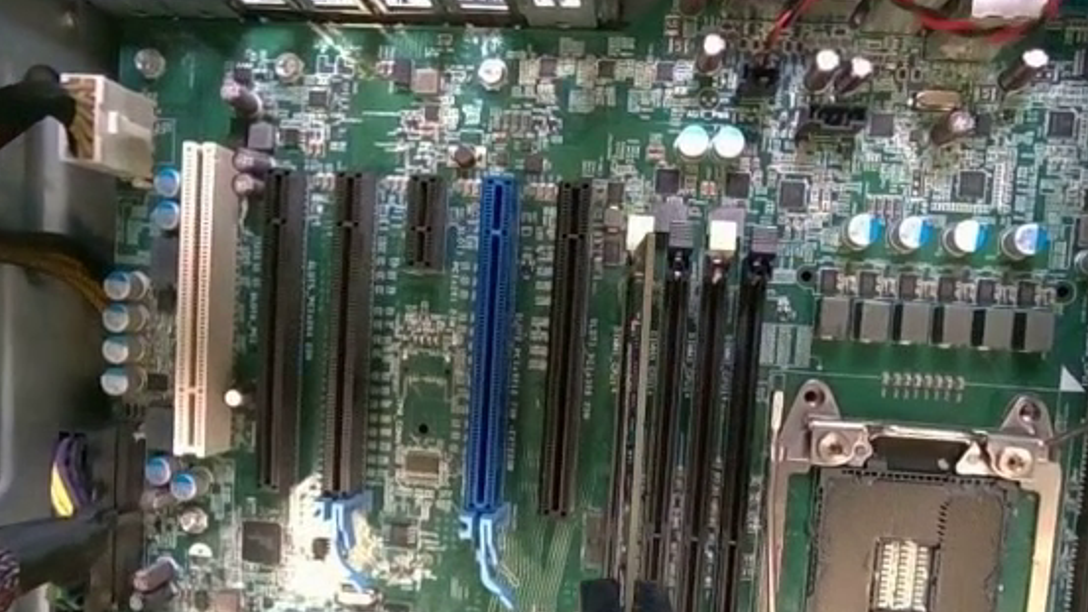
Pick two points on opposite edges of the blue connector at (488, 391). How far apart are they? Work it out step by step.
Physical size ≈ 9.0 cm
Edge pixels: (481, 516), (502, 175)
Size in pixels = sqrt((502 - 481)^2 + (516 - 175)^2) = 342 px
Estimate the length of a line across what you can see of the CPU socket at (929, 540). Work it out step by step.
Physical size ≈ 7.5 cm
Edge pixels: (769, 528), (1053, 550)
Size in pixels = sqrt((1053 - 769)^2 + (550 - 528)^2) = 285 px
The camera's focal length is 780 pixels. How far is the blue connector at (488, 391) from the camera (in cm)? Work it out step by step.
Distance = focal length * physical size / size in pixels = 780 * 9.0 / 342 = 20.5 cm
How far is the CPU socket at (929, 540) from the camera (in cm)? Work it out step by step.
Distance = focal length * physical size / size in pixels = 780 * 7.5 / 285 = 20.5 cm
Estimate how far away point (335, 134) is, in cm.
21.5
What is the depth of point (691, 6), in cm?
19.8
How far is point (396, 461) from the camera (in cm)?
22.0
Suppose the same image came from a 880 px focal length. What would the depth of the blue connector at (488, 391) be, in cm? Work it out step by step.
Distance = focal length * physical size / size in pixels = 880 * 9.0 / 342 = 23.2 cm
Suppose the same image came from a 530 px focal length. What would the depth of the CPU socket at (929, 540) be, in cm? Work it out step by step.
Distance = focal length * physical size / size in pixels = 530 * 7.5 / 285 = 13.9 cm
